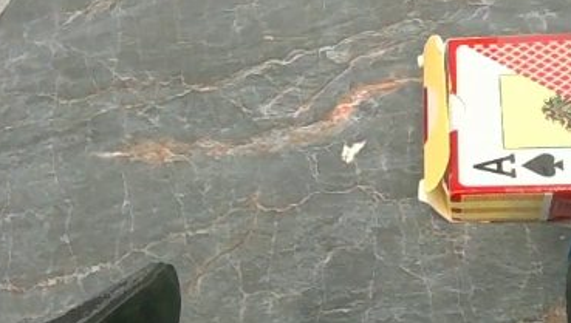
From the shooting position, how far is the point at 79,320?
113 millimetres

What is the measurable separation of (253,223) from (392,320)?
62 mm

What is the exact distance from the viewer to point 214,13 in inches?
12.01

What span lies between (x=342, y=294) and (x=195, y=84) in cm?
11.4

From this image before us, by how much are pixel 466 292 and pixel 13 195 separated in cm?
17.7

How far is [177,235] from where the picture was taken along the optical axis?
246 millimetres

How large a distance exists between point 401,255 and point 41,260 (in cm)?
13.1

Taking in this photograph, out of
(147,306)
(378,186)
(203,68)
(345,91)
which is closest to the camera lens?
(147,306)

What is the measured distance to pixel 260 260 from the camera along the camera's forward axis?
0.232 meters

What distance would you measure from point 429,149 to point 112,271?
119mm

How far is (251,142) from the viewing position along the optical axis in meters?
0.260

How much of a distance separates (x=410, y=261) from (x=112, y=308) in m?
0.122

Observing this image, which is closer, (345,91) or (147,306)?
(147,306)

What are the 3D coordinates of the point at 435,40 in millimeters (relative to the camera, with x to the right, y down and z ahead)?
(53, -42, 232)

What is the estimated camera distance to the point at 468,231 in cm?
21.8

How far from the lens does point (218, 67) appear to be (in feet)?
0.940

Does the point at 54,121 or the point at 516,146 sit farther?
the point at 54,121

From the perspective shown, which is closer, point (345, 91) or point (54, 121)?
point (345, 91)

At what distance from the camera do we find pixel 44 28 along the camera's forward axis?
0.324 metres

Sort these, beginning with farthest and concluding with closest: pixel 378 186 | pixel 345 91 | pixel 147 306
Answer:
1. pixel 345 91
2. pixel 378 186
3. pixel 147 306

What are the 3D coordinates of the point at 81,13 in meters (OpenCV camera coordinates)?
(-0.091, -0.067, 0.325)

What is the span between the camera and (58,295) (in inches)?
9.62

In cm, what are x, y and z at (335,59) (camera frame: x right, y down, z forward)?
(2.1, -4.1, 27.4)
